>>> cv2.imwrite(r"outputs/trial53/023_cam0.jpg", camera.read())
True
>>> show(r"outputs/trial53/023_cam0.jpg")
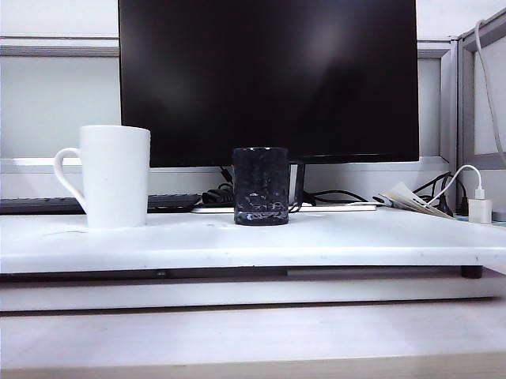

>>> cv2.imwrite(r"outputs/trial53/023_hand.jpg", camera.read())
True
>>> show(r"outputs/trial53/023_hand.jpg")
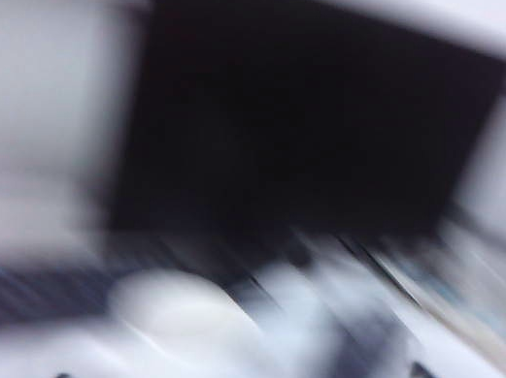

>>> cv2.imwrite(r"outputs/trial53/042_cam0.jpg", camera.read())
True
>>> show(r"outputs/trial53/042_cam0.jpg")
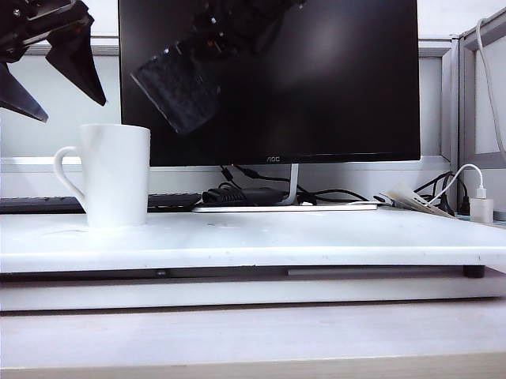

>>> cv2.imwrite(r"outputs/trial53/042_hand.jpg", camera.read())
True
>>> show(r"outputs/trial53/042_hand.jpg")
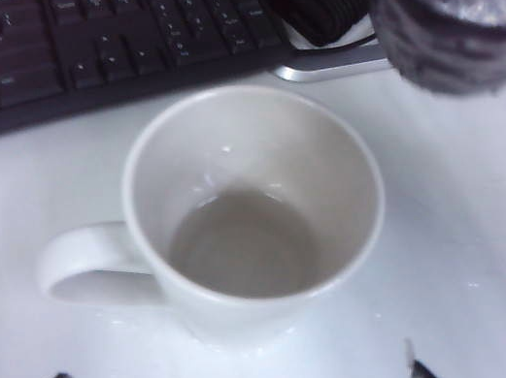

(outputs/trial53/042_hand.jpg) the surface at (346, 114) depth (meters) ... 0.323
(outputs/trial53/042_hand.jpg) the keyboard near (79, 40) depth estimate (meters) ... 0.299
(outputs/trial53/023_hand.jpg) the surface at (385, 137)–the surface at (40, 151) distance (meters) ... 0.459
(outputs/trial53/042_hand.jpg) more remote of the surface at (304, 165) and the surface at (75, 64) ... surface at (75, 64)
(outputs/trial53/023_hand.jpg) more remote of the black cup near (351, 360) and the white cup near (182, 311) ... black cup
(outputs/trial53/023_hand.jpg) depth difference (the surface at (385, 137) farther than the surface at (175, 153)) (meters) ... 0.097
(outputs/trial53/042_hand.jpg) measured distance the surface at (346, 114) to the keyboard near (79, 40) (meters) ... 0.188
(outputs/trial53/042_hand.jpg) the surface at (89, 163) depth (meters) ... 0.285
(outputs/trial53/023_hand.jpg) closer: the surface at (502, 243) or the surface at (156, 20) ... surface at (156, 20)
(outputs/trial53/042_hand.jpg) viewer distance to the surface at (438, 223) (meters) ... 0.285
